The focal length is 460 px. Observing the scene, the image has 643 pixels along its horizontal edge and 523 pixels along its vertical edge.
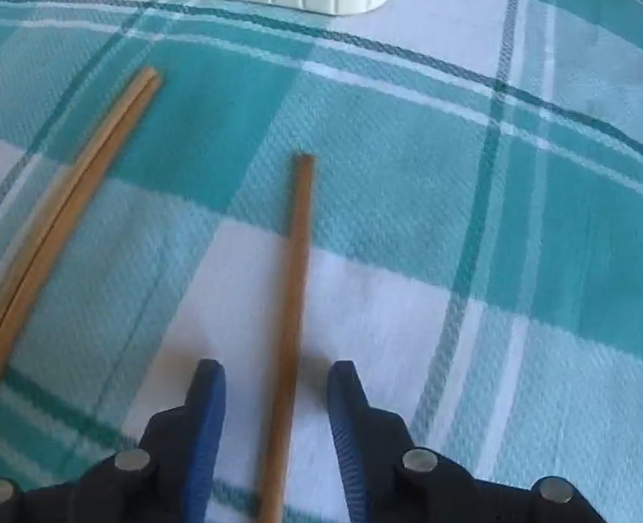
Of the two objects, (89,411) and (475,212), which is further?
(475,212)

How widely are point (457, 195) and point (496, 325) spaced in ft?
0.15

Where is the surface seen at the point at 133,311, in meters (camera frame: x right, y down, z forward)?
(-0.058, 0.016, 0.132)

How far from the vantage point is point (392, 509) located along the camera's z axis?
0.07 m

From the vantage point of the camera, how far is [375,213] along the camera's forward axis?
0.487ft

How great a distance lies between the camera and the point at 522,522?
0.07 metres

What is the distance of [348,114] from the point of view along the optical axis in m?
0.16

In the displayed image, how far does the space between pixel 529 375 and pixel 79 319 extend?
0.14 m

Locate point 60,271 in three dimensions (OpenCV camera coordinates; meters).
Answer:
(-0.088, 0.004, 0.136)

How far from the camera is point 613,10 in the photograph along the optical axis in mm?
205

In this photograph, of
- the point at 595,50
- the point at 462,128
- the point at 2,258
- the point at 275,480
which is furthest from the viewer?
the point at 595,50

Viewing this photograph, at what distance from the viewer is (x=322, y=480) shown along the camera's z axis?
0.12 metres

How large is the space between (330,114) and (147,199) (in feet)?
0.24

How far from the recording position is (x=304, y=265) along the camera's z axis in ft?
0.46

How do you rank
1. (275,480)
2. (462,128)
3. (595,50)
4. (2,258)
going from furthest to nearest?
(595,50) > (462,128) > (2,258) > (275,480)

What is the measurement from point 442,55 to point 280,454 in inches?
6.56

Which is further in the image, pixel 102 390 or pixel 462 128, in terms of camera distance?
pixel 462 128

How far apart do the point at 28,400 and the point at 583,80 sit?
25.9 cm

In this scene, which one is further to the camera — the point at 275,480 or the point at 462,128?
the point at 462,128

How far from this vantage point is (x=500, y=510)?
73mm

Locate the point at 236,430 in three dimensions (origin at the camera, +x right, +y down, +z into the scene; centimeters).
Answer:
(-2.3, 4.7, 12.0)

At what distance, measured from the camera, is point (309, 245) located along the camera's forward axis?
0.14m

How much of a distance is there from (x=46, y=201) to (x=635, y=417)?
0.732 feet
